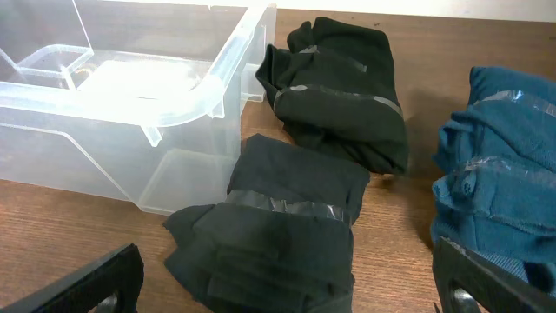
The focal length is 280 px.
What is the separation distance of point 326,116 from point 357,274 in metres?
0.134

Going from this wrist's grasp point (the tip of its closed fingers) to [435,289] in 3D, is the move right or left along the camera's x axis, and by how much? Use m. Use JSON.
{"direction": "right", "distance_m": 0.049}

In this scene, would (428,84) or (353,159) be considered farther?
(428,84)

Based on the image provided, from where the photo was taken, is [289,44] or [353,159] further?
[289,44]

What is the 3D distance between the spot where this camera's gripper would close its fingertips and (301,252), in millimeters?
99

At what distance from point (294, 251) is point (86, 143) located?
16.3cm

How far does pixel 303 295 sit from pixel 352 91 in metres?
0.196

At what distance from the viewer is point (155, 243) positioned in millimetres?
233

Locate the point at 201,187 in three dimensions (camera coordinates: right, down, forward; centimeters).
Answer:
(-6.2, 2.7, 23.7)

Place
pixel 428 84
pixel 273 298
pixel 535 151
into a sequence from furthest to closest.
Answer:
pixel 428 84 → pixel 535 151 → pixel 273 298

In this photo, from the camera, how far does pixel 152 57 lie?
40.5cm

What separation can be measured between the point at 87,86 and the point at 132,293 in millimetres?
385

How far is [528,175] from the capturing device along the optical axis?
0.196 meters

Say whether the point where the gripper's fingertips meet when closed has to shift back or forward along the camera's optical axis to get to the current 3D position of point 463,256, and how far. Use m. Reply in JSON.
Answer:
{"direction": "back", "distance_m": 0.021}

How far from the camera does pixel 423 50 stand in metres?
0.450

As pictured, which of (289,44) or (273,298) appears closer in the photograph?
(273,298)

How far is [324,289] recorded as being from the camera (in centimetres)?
17.6

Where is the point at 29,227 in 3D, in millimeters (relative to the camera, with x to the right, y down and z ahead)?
(-213, 62, 242)

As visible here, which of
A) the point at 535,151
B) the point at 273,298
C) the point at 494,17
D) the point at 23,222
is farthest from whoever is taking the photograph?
the point at 494,17

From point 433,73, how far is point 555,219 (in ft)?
0.908

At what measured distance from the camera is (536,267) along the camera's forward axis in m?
0.201

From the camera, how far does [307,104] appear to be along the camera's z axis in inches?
10.27

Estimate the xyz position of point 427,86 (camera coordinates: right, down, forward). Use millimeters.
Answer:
(208, -94, 383)

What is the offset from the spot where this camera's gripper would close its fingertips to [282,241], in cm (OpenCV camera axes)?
(0.5, 2.4, 9.8)

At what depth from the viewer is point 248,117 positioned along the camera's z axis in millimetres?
338

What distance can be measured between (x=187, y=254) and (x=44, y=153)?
14.5 centimetres

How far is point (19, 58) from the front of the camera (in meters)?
0.406
